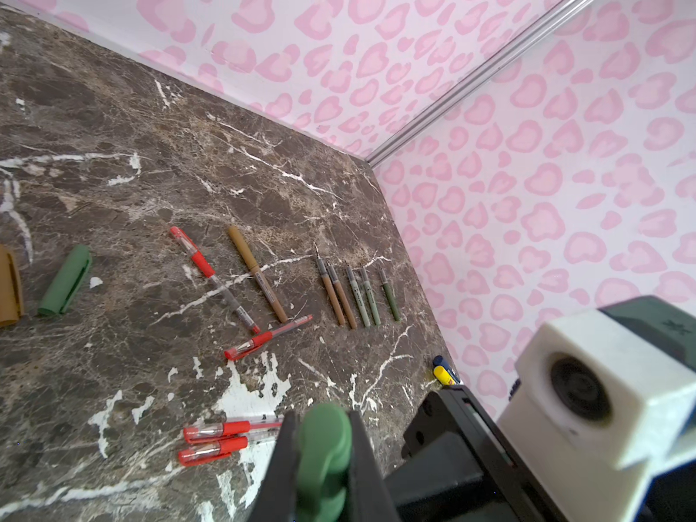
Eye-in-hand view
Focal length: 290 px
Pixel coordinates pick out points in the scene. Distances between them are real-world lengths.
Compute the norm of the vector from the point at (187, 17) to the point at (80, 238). 329 millimeters
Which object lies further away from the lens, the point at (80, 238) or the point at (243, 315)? the point at (243, 315)
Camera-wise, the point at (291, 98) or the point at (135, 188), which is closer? the point at (135, 188)
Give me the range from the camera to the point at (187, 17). 383 millimeters
